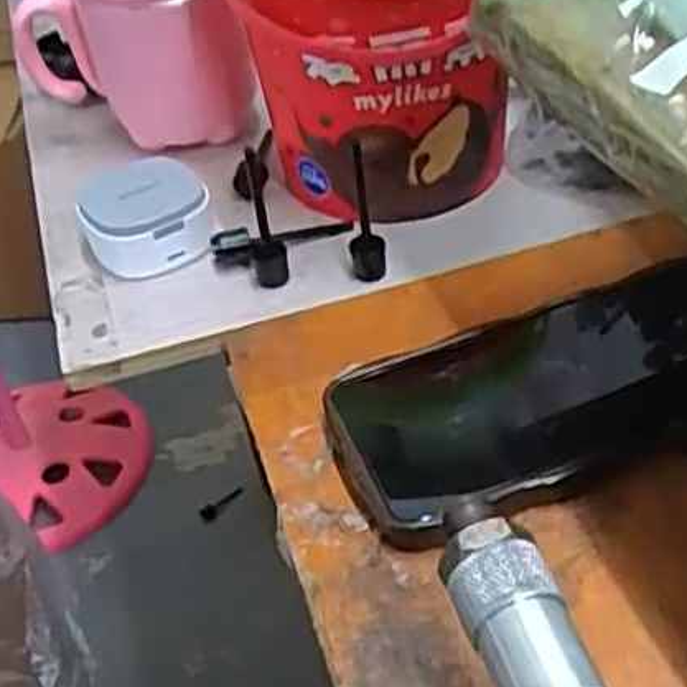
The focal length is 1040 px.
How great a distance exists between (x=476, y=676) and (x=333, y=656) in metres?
0.043

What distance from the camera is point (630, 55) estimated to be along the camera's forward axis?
27.2 centimetres

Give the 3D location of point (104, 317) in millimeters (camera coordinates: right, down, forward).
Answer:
(-99, -11, 445)

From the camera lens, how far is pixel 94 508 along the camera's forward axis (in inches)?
51.13

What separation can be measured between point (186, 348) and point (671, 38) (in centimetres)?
23.3

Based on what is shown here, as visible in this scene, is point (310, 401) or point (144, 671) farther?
point (144, 671)

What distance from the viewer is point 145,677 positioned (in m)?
1.168

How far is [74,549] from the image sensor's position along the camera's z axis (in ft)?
4.181

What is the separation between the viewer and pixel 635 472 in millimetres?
338

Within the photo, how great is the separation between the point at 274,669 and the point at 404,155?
0.834 metres

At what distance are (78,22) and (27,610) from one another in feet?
1.262

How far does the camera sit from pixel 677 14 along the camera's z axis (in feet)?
0.893

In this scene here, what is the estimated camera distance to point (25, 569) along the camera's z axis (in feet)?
2.280

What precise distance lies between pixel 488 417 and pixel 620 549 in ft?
0.792

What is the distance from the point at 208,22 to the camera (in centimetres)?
47.8

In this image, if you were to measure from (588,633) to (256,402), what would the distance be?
153 millimetres

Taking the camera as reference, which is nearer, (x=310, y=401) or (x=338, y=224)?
(x=310, y=401)

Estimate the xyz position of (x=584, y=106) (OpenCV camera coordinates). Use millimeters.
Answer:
(66, -65, 282)

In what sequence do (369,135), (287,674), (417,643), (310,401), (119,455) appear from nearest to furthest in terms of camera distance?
(417,643) → (310,401) → (369,135) → (287,674) → (119,455)

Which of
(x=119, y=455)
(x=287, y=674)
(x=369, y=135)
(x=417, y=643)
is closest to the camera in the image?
(x=417, y=643)

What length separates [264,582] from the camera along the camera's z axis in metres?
1.208

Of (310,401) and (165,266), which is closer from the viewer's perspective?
(310,401)

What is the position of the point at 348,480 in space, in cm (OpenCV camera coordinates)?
(0.2, 4.6, 35.2)
